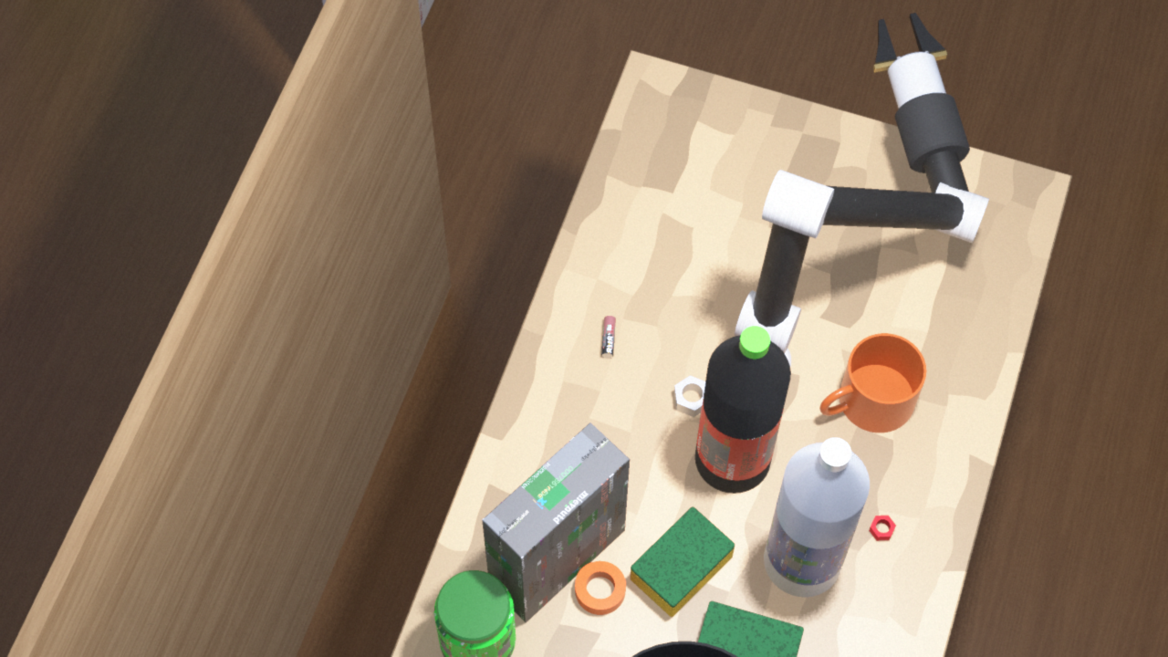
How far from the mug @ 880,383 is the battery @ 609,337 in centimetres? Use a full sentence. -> The distance separating the battery @ 609,337 and the mug @ 880,383 is roughly 32 cm.
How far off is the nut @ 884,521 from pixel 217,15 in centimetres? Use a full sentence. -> The nut @ 884,521 lies at a distance from pixel 217,15 of about 186 cm.
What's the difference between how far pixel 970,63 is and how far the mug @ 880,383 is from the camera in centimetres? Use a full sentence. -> Subtracting the depth of the mug @ 880,383 from that of pixel 970,63 gives 123 cm.
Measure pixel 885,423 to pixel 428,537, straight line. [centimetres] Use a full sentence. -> The Euclidean distance from pixel 885,423 to pixel 428,537 measures 108 cm.
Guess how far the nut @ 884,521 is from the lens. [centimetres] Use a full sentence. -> The depth of the nut @ 884,521 is 225 cm.
